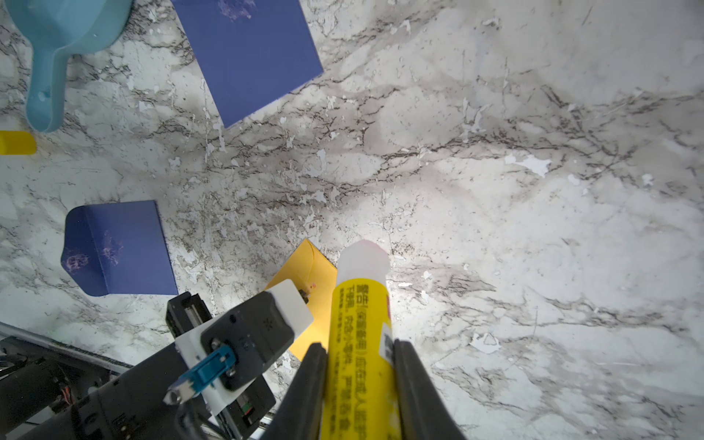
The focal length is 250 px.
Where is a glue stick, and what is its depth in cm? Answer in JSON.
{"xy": [360, 410], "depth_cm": 6.1}
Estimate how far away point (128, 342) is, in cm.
33.6
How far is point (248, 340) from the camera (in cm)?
11.6
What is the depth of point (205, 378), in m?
0.106
